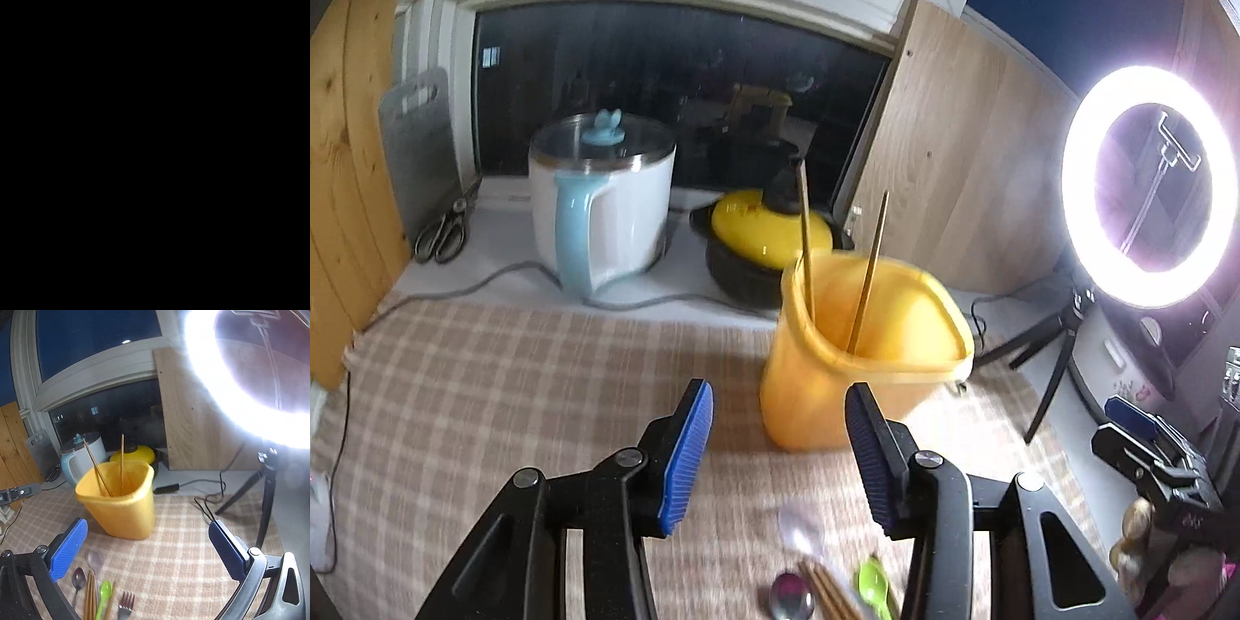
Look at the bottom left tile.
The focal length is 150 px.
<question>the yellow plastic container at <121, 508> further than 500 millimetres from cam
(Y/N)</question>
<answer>N</answer>
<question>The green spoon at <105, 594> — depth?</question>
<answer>182 millimetres</answer>
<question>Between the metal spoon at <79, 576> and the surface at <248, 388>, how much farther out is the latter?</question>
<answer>128 millimetres</answer>
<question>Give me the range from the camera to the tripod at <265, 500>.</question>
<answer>196 millimetres</answer>
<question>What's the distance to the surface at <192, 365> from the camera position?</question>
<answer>352 millimetres</answer>
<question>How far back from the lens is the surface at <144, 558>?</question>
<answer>255 millimetres</answer>
